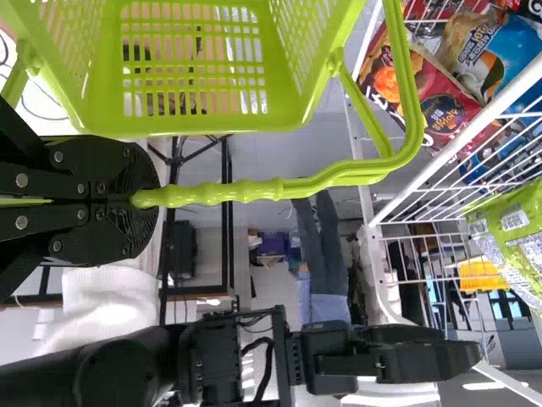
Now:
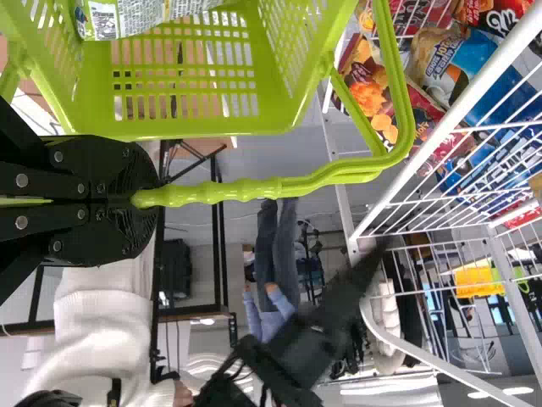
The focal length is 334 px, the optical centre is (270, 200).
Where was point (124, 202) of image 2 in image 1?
on the gripper
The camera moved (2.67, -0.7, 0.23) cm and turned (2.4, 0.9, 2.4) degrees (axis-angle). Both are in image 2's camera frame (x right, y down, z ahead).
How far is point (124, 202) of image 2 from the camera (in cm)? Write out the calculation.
In image 1: it moves with the camera, so can't triangulate
Depth by eye ≈ 16.3 cm
